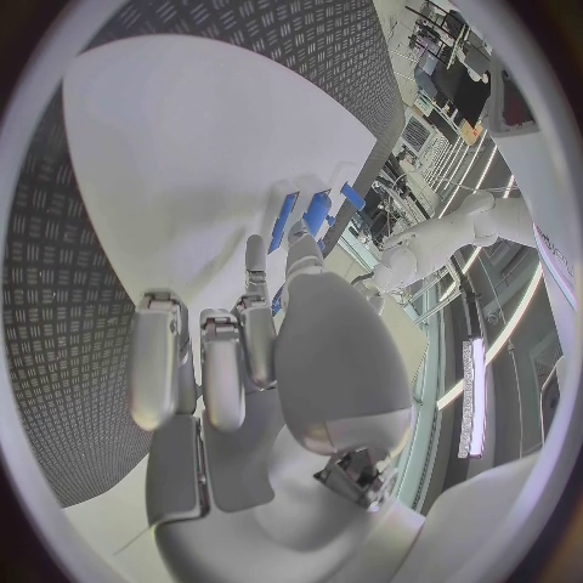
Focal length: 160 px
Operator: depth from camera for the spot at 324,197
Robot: around 15.0 cm
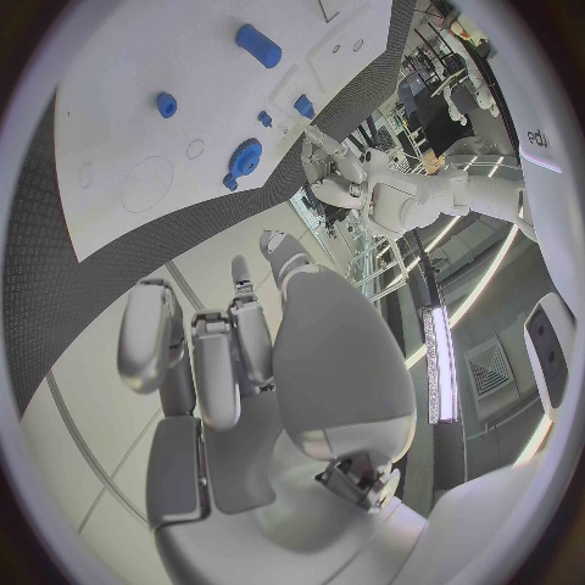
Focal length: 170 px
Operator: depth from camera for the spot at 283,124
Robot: around 22.6 cm
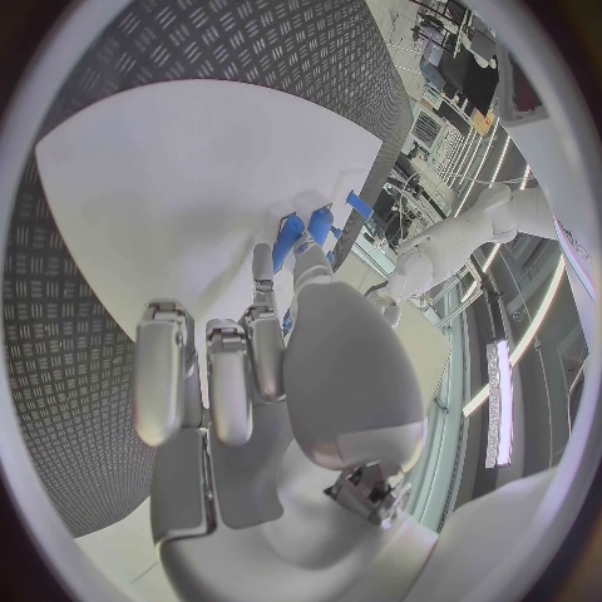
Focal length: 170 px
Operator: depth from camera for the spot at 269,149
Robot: around 8.4 cm
